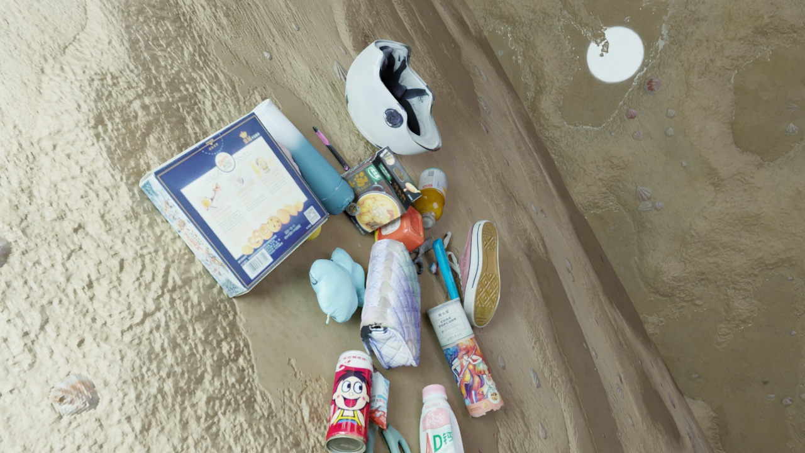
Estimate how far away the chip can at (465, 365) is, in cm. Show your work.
Opposite edges: (441, 303), (488, 412)
Actual span across the view ≈ 22.5 cm
Span in the image = √((488 - 441)² + (412 - 303)²) = 119 px
Focal length ≈ 580 px
Distance = focal length × actual span / span in the image = 580 × 22.5 / 119 = 109.7 cm
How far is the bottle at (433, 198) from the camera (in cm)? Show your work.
Opposite edges: (436, 168), (425, 228)
Actual span across the view ≈ 14.0 cm
Span in the image = √((436 - 425)² + (228 - 168)²) = 61 px
Distance = focal length × actual span / span in the image = 580 × 14.0 / 61 = 133.1 cm
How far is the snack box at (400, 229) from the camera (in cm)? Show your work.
Opposite edges: (375, 241), (417, 211)
Actual span across the view ≈ 9.8 cm
Span in the image = √((417 - 375)² + (241 - 211)²) = 52 px
Distance = focal length × actual span / span in the image = 580 × 9.8 / 52 = 109.3 cm
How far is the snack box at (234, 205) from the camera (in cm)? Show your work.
Opposite edges: (193, 145), (285, 258)
Actual span across the view ≈ 19.1 cm
Span in the image = √((285 - 193)² + (258 - 145)²) = 146 px
Distance = focal length × actual span / span in the image = 580 × 19.1 / 146 = 75.9 cm
